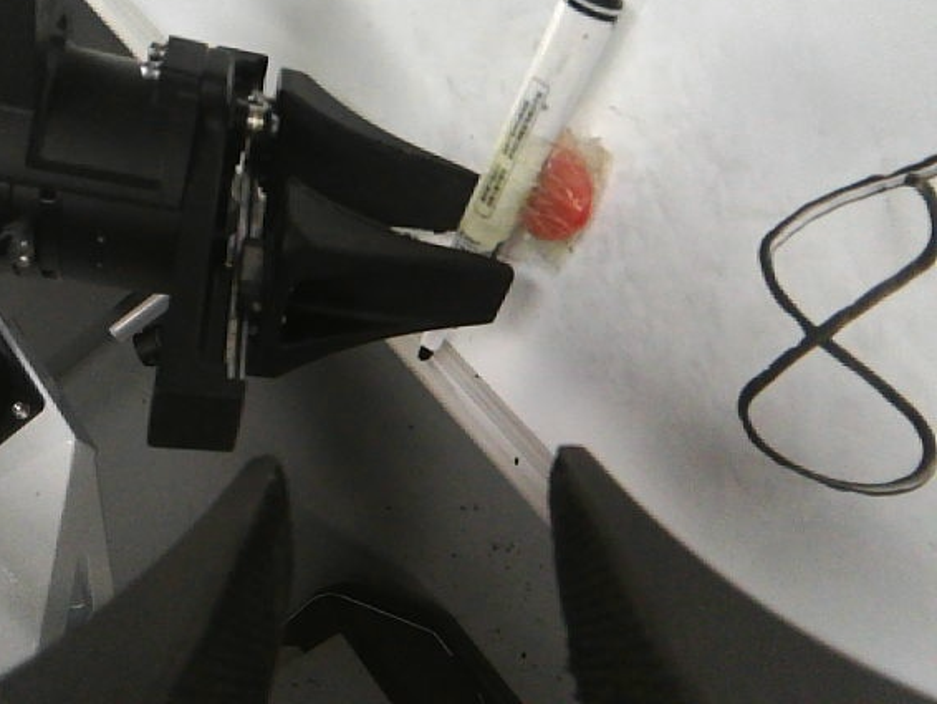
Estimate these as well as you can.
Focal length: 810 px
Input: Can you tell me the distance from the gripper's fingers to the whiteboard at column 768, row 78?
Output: 149 millimeters
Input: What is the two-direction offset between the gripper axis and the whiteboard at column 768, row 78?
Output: right: 89 millimeters, up: 49 millimeters
